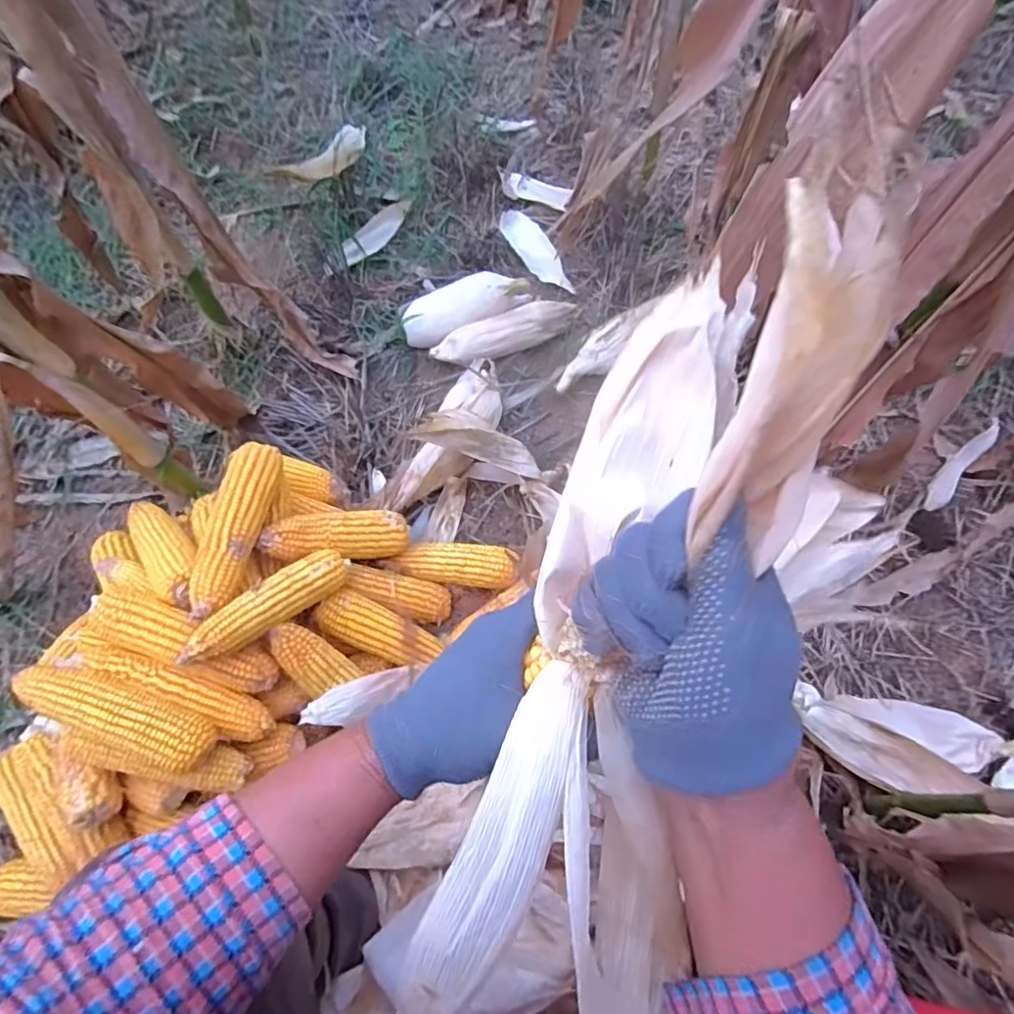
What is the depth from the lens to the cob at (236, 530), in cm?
68.2
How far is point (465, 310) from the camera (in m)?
0.99
